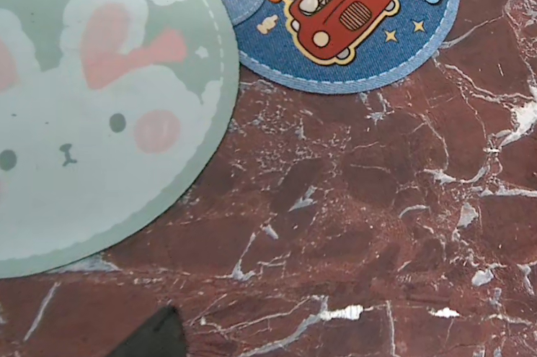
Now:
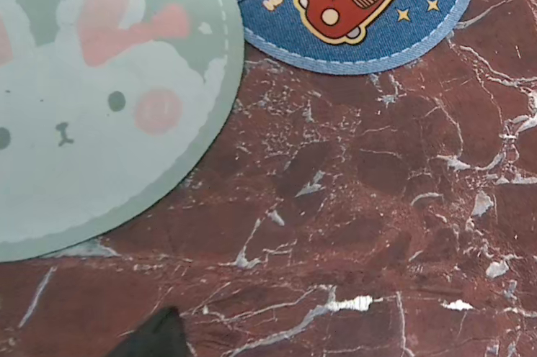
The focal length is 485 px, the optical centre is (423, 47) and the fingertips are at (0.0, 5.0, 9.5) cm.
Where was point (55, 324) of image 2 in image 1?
[59, 337]
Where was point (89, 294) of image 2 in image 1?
[92, 308]
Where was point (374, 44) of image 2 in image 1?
[363, 65]
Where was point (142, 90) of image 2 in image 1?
[142, 111]
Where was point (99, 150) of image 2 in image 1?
[101, 170]
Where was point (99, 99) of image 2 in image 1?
[101, 121]
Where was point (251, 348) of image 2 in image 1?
[247, 356]
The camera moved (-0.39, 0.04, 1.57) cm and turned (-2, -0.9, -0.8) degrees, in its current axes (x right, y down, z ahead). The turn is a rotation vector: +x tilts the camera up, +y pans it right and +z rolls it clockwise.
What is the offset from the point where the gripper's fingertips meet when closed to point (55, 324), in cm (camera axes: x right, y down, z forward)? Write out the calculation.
In image 1: (59, 337)
Lens distortion: small
Without the rotation = (59, 337) rotated by (2, 0.9, 0.8) degrees = (74, 306)
Disparity in x = 74 - 55 = 19 px
Pixels from centre = 74 - 423 = -349 px
Depth = (focal length * move right - pixels from centre * move ahead) / disparity = (485 * (-0.39) - (-349) * 1.57) / 19 = (-189.15 - (-547.93)) / 19 = 358.78 / 19 = 18.9 cm
Right of the camera ~ -14.4 cm
Down from the camera ~ 10.1 cm
Offset = (right, down, depth) - fingertips = (-14.4, 10.1, 18.9) - (0.0, 5.0, 9.5) = (-14.4, 5.1, 9.4) cm
Would closing now pinch that exact spot? no
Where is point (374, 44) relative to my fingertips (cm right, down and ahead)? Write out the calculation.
In image 1: (363, 65)
Lens distortion: small
Without the rotation = (363, 65) rotated by (2, 0.9, 0.8) degrees = (371, 47)
Disparity in x = 371 - 374 = -3 px, too small to triangulate
Depth ~ 28.4 cm
Right of the camera = (x - centre x) * depth / focal length = (374 - 423) * 28.4 / 485 = -2.9 cm
Down from the camera = (y - centre y) * depth / focal length = (44 - 47) * 28.4 / 485 = -0.2 cm
Offset = (right, down, depth) - fingertips = (-2.9, -0.2, 28.4) - (0.0, 5.0, 9.5) = (-2.9, -5.2, 18.9) cm
Would closing now pinch that exact spot? no
